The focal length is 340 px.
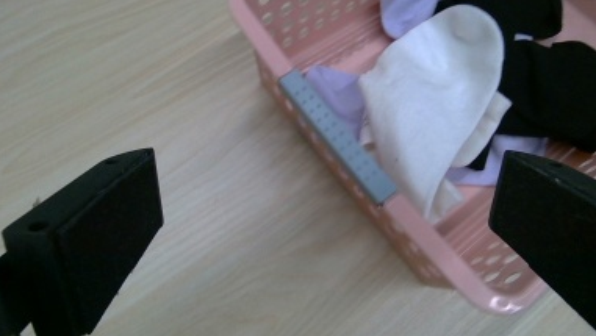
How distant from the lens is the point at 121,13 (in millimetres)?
287

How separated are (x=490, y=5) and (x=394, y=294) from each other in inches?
9.40

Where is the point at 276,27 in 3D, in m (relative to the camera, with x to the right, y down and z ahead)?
(-0.015, -0.097, 0.232)

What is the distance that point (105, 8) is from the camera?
28.8 cm

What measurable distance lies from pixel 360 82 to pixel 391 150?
0.185 feet

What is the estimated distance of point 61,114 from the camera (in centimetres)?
25.4

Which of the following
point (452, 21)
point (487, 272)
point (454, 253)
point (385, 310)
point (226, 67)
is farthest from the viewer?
point (226, 67)

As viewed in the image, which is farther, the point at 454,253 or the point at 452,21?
the point at 452,21

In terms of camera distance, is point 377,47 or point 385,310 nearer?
point 385,310

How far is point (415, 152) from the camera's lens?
196 mm

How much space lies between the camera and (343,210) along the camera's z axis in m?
0.232

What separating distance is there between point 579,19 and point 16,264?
1.326 ft

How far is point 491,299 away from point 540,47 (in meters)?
0.216

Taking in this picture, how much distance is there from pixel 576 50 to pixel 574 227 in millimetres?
275

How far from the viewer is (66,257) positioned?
0.191 ft

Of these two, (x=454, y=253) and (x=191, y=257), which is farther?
(x=191, y=257)

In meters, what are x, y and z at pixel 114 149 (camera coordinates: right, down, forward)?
(-0.132, -0.014, 0.246)

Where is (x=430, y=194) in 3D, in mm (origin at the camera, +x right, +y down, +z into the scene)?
(74, 15, 187)

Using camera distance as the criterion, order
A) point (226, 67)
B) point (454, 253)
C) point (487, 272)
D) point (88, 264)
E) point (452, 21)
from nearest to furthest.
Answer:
point (88, 264)
point (454, 253)
point (487, 272)
point (452, 21)
point (226, 67)

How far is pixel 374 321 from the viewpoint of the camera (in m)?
0.210

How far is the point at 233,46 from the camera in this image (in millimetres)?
277

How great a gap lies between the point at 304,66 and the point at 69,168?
18.7cm

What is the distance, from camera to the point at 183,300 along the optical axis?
213 mm
